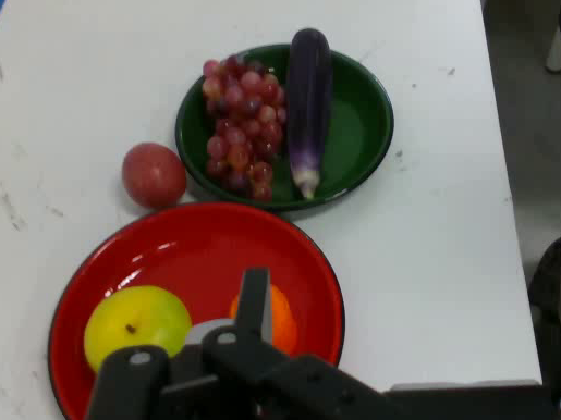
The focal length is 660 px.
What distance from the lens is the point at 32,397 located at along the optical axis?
0.552m

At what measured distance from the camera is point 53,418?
540 millimetres

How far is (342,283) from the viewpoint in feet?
1.944

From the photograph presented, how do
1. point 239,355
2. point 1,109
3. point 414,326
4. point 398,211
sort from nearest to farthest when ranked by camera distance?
point 239,355 → point 414,326 → point 398,211 → point 1,109

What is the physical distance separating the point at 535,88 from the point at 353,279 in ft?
3.654

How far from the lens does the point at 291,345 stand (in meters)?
0.538

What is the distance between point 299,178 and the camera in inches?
24.73

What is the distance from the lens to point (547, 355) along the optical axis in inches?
40.93

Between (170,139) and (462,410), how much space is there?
0.621 meters

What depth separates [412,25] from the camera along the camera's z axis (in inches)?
30.75

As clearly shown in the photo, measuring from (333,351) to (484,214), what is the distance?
214mm

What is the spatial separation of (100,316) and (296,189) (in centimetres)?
22.6

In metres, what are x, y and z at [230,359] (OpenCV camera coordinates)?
(-0.010, 0.029, 0.129)

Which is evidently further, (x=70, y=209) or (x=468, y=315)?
(x=70, y=209)

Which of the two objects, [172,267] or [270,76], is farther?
[270,76]

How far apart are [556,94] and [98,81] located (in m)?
1.125

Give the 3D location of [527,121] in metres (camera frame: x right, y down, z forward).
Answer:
(0.552, -0.199, 1.458)

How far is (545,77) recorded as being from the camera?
5.027 ft

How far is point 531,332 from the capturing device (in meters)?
0.555

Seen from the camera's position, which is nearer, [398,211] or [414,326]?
[414,326]

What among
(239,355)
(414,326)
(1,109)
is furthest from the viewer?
(1,109)

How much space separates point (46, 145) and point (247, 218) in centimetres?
25.3

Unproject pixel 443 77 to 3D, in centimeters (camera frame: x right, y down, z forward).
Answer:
(18.2, -14.8, 73.0)
